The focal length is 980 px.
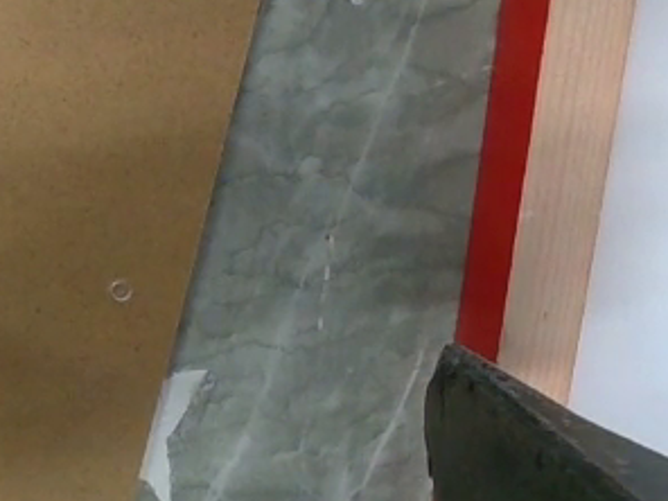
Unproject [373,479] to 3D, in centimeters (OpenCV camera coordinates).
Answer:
(0.8, 4.9, 21.5)

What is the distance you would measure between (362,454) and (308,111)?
0.246 feet

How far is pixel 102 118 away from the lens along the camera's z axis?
173 mm

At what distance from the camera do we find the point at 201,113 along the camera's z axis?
0.583 ft

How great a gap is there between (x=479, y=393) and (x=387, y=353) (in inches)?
3.09

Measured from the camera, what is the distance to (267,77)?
18.4cm

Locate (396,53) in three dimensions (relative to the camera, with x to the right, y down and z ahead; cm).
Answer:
(1.1, -3.8, 19.0)

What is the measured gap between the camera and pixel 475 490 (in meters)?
0.129

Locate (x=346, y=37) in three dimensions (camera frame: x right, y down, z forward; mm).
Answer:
(2, -40, 186)

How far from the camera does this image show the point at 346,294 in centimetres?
20.1

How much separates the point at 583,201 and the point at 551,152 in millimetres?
14

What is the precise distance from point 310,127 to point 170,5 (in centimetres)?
3.6

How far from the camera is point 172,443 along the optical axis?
0.200 meters

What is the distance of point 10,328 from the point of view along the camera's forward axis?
0.588 feet

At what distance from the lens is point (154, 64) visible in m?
0.173

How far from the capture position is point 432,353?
0.210m
